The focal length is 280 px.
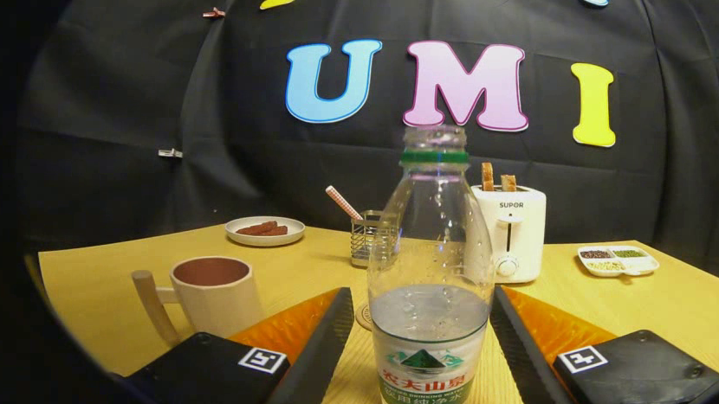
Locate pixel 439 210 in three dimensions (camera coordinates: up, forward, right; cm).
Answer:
(-0.5, 11.8, 3.4)

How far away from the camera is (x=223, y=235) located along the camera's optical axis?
632 millimetres

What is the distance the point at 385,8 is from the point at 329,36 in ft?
0.68

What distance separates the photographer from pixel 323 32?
761 millimetres

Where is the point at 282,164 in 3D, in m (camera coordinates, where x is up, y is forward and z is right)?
(0.123, 0.836, -0.236)

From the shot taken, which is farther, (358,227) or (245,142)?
(245,142)

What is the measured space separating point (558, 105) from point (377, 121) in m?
0.50

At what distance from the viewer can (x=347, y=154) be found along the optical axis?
0.77 metres

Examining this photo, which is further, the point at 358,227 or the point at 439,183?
the point at 358,227

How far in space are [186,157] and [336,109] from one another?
2.129 feet

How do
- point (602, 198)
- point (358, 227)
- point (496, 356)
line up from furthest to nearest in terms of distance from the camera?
point (602, 198) → point (358, 227) → point (496, 356)

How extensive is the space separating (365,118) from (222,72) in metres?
0.66

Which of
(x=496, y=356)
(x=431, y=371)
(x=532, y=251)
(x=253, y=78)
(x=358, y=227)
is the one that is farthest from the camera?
(x=253, y=78)

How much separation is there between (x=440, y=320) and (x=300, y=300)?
265 millimetres

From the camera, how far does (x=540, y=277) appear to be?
37.0 cm

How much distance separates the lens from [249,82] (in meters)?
0.86

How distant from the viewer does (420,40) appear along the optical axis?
2.204ft

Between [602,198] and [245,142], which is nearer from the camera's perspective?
[602,198]

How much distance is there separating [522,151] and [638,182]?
0.40 meters

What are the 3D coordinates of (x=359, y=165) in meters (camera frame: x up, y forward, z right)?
(0.111, 0.758, 0.000)

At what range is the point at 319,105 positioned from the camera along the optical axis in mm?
778

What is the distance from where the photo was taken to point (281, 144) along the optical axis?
830mm

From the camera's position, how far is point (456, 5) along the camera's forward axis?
2.051 feet
